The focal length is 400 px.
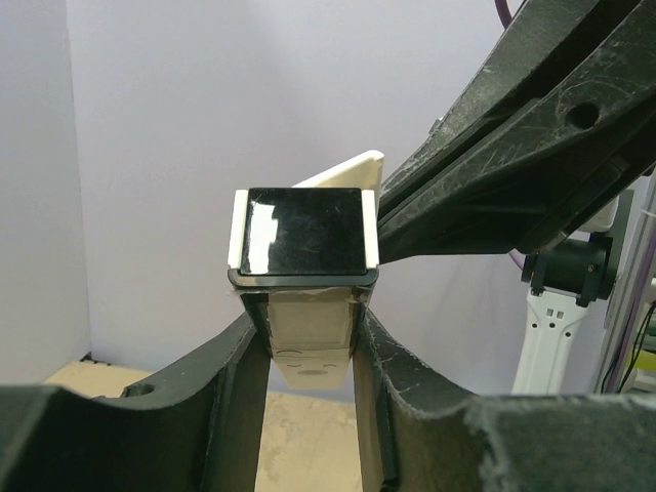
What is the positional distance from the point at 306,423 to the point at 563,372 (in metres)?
0.433

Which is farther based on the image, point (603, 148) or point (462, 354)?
point (462, 354)

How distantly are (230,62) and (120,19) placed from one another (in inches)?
8.18

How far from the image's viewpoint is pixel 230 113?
2.322 feet

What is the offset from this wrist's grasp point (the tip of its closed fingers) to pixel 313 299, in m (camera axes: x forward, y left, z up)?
(-0.065, -0.004, 0.014)

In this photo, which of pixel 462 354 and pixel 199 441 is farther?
pixel 462 354

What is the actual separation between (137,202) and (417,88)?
562 mm

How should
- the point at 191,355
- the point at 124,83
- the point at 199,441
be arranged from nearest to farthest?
the point at 199,441 < the point at 191,355 < the point at 124,83

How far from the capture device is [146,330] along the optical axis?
843mm

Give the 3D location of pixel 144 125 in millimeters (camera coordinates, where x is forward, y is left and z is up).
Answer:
(733, 352, 228)

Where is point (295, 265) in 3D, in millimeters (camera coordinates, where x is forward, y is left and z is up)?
(77, 7, -3)

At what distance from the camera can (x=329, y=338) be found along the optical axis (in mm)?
114

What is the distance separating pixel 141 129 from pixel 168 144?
0.056m

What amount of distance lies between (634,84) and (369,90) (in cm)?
60.2

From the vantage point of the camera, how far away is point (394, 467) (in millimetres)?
63

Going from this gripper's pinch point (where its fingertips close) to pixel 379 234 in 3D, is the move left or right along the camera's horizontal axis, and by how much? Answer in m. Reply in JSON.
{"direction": "right", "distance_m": 0.023}

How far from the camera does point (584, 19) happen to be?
11.8 centimetres

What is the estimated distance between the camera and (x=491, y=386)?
78.2cm

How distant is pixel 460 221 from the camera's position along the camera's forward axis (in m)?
0.151

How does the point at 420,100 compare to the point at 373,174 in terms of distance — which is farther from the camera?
the point at 420,100

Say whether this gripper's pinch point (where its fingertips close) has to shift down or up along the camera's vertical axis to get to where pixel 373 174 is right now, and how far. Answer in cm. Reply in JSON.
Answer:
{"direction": "up", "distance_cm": 4.5}

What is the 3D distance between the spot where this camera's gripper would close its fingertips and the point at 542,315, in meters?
0.393

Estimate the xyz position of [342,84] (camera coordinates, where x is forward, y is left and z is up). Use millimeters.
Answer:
(672, -14, 278)

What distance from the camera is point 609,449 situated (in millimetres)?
31

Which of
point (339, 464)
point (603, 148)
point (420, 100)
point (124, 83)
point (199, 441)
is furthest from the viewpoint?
point (124, 83)

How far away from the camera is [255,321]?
0.098 m

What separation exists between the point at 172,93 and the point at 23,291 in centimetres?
42.8
